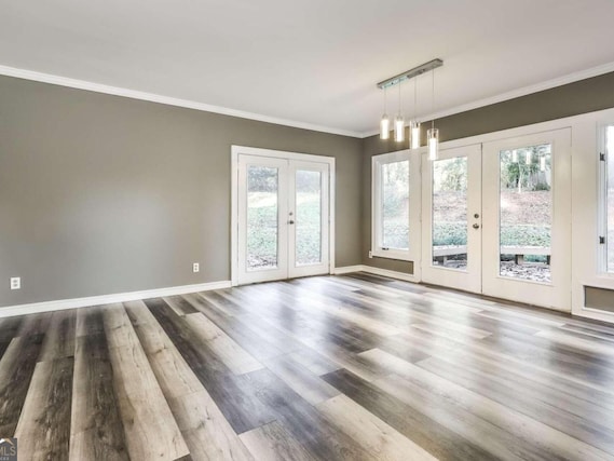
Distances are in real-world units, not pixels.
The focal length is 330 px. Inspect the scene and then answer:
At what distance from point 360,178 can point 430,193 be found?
1.58 metres

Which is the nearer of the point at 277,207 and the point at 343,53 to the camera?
the point at 343,53

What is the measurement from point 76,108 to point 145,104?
0.78m

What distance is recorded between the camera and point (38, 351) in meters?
2.56

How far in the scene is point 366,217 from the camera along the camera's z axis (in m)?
6.43

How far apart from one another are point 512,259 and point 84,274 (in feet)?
17.6

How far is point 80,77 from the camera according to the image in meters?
3.62

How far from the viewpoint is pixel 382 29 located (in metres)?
2.77

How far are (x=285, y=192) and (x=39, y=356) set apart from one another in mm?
3818

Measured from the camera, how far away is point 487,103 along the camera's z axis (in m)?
4.52

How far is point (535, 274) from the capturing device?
4.16m

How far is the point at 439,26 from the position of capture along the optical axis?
2.74 metres

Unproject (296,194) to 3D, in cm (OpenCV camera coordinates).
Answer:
(-19, -61, 560)

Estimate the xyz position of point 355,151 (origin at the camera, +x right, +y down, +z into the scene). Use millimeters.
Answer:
(933, -1533, 6413)

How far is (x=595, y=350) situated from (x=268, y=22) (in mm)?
3760

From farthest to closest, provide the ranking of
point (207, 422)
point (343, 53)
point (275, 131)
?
point (275, 131), point (343, 53), point (207, 422)

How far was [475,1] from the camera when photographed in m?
2.43

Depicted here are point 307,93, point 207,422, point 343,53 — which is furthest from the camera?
point 307,93

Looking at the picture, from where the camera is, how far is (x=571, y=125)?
378 centimetres

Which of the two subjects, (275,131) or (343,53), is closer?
(343,53)

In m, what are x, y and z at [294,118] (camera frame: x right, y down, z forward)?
(-0.22, -1.83, 5.34)

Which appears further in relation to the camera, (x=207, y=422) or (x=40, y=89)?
(x=40, y=89)

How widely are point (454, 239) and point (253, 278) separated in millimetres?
3131
